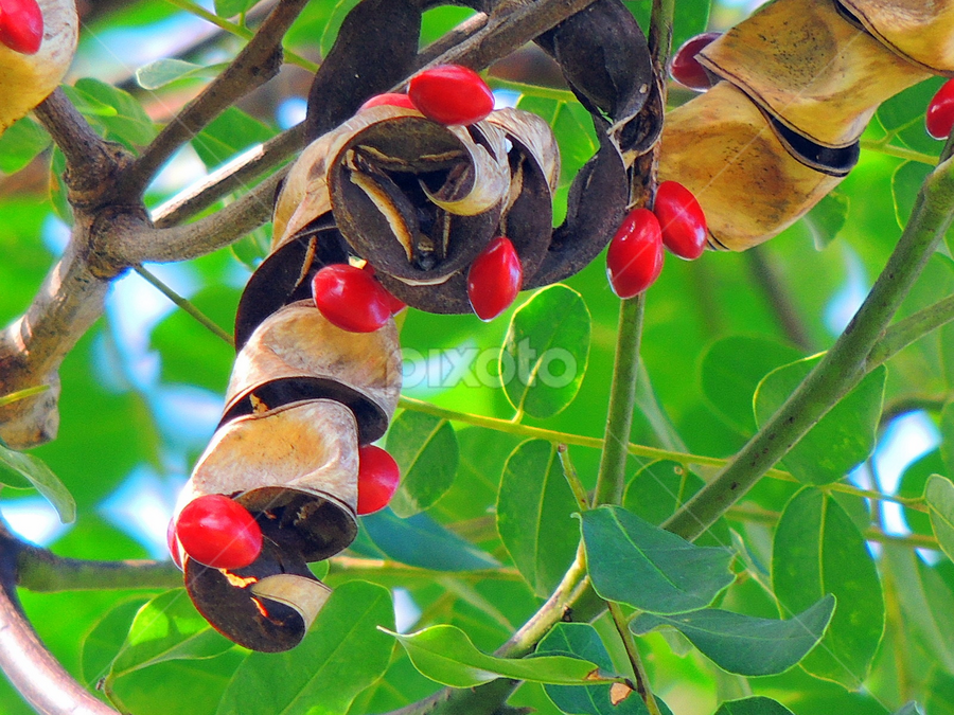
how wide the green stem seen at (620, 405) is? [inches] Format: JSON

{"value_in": 0.1}

